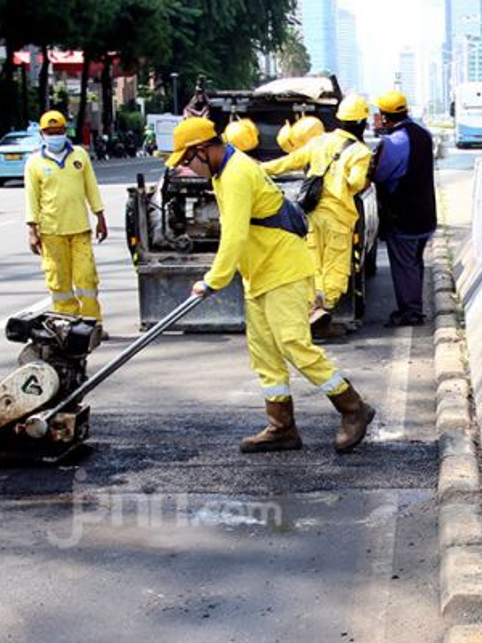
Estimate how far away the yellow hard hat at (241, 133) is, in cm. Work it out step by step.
Endpoints: (222, 135), (259, 135)
Physical size ≈ 24.2 cm
Apparent size = 259 − 222 = 37 px
Focal length ≈ 1370 px
Distance from the camera = focal length × physical size / apparent size = 1370 × 24.2 / 37 = 896.1 cm
